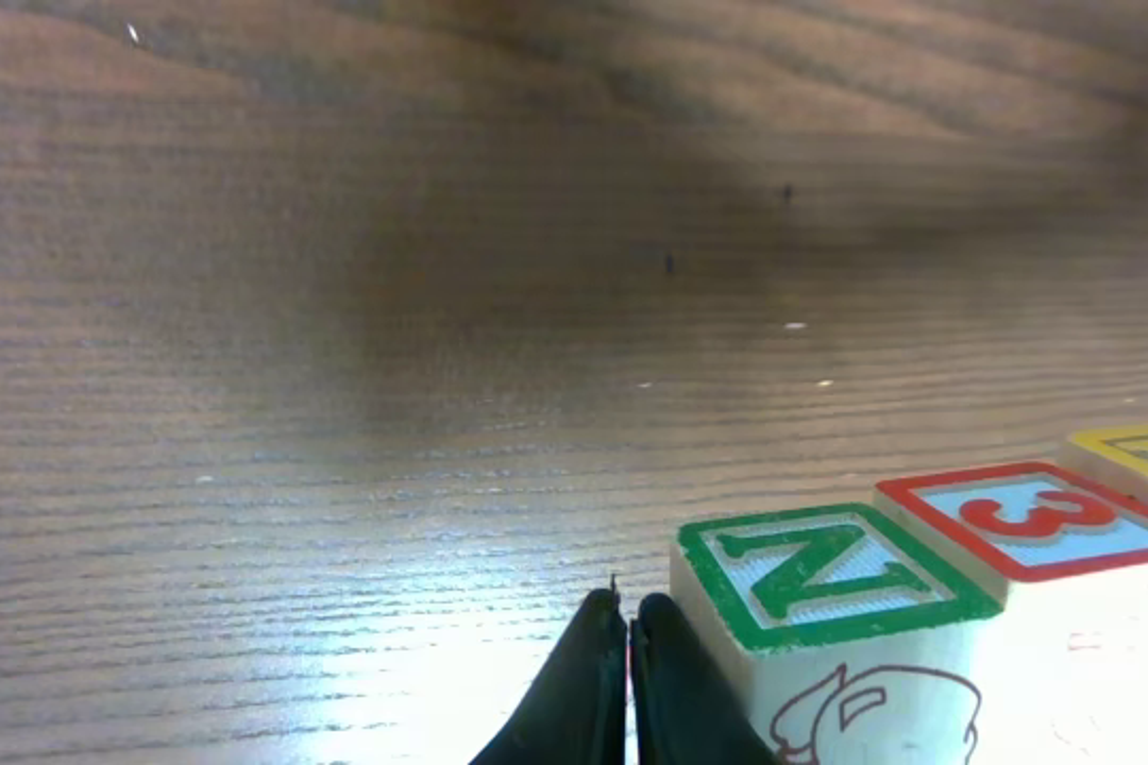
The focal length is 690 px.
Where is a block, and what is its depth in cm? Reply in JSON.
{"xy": [838, 619], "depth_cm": 7.1}
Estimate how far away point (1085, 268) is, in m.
0.211
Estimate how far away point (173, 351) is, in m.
0.147
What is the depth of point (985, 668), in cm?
7.2
